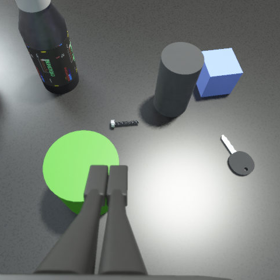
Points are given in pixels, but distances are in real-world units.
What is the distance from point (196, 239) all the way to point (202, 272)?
0.028m

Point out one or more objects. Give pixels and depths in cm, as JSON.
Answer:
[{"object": "bottle", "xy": [48, 44], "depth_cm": 24.2}, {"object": "key", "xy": [239, 160], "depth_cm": 27.9}, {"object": "cube", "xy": [219, 73], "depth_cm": 28.7}, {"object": "cylinder", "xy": [75, 165], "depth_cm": 19.7}, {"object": "bolt", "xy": [122, 122], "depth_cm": 29.0}]

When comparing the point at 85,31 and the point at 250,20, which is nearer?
the point at 85,31

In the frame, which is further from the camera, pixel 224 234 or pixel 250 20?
pixel 250 20

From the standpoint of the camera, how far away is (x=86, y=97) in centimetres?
31.1

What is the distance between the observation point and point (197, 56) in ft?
0.810

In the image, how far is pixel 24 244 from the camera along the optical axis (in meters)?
0.233

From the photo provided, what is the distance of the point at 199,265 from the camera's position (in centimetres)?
23.4

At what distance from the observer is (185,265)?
0.765 feet

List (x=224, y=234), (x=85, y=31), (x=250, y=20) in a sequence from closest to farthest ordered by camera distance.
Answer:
(x=224, y=234) → (x=85, y=31) → (x=250, y=20)

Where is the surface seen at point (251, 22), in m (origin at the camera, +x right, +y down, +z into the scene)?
(0.168, -0.176, 0.385)

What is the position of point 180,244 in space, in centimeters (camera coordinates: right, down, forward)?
(3.9, 10.0, 24.1)

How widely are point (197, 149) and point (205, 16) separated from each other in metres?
0.226

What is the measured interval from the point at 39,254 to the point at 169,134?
7.13 inches

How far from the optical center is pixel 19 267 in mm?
224

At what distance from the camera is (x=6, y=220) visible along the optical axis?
9.50 inches

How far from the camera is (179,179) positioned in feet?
0.886

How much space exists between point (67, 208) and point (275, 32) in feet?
1.237
